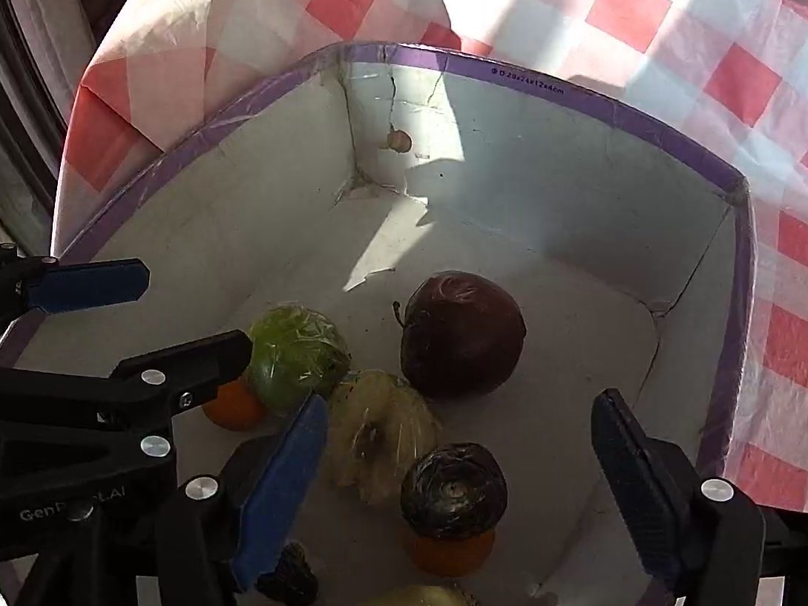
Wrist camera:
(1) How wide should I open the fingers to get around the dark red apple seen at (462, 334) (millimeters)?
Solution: 57 mm
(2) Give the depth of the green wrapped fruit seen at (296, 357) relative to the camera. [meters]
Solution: 0.207 m
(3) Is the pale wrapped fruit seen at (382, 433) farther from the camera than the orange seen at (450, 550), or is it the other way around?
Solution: the pale wrapped fruit
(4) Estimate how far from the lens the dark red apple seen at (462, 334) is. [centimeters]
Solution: 19.8 cm
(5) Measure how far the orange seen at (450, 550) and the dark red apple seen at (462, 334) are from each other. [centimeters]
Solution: 9.4 cm
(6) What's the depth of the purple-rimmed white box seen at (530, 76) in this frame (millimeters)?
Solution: 213 mm
